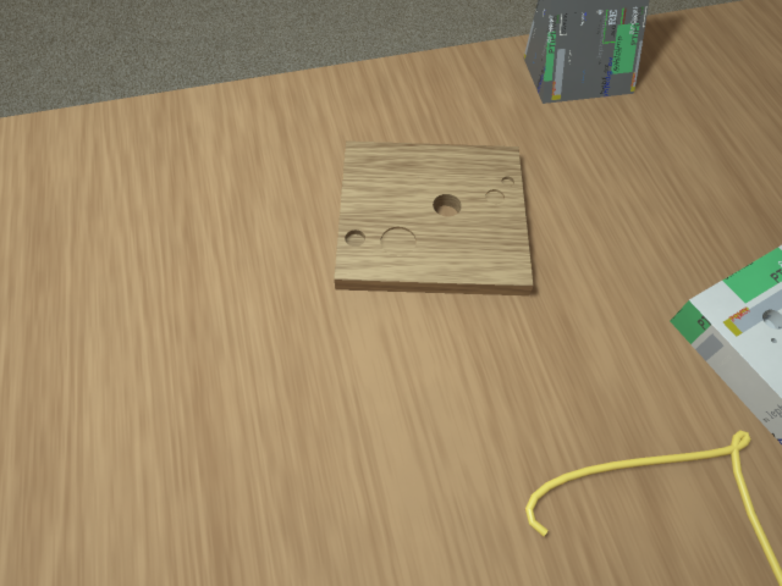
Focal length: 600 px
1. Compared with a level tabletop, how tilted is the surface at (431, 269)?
Approx. 0°.
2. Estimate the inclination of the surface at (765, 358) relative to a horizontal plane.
Approx. 0°.
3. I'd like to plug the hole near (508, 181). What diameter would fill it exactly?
Approx. 1.3 centimetres.
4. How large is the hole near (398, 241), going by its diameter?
Approx. 3.2 centimetres.
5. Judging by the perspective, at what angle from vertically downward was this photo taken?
Approx. 30°.
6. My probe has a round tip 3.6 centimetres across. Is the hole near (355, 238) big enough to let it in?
No.
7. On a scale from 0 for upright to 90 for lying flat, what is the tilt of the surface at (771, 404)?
Approx. 0°.
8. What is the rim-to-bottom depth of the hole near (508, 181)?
Approx. 0.4 centimetres.
